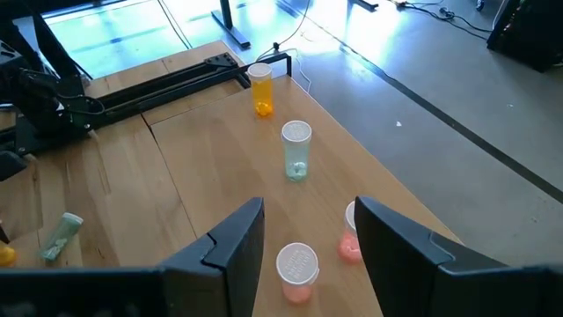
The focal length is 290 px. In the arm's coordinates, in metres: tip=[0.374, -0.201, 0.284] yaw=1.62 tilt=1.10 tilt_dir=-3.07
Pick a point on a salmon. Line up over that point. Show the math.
Salmon: pixel (296, 268)
Spot straight below the gripper: (309, 282)
Gap right in the image: about -0.008 m
Gap up in the image: about 0.008 m
Image right, in the arm's axes = (cos(yaw), sin(yaw)) = (cos(1.62), sin(1.62)) = (-0.049, 0.999)
Image up, in the arm's axes = (-sin(yaw), cos(yaw)) = (-0.999, -0.049)
Move = gap right * image right + gap up * image up = -0.008 * (-0.049, 0.999) + 0.008 * (-0.999, -0.049) = (-0.008, -0.008) m
New position = tip + move = (0.374, -0.201) + (-0.008, -0.008) = (0.366, -0.209) m
Distance to move = sqrt((-0.008)^2 + (-0.008)^2) = 0.011 m
Lined up to begin with (within 0.02 m)? 0.011 < 0.02, so yes
